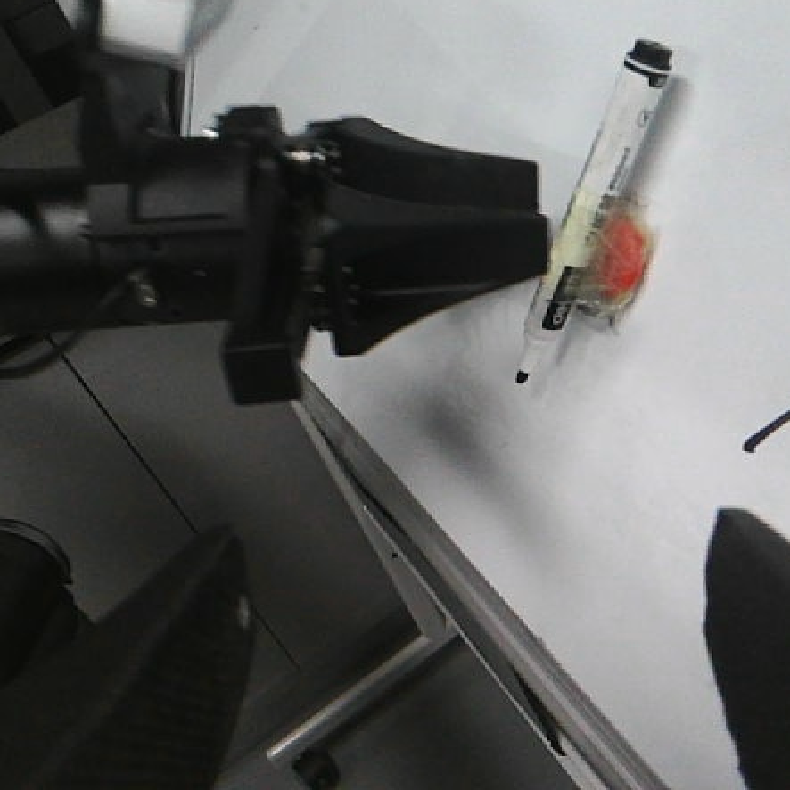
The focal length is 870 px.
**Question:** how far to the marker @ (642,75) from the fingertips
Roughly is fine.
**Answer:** ~205 mm

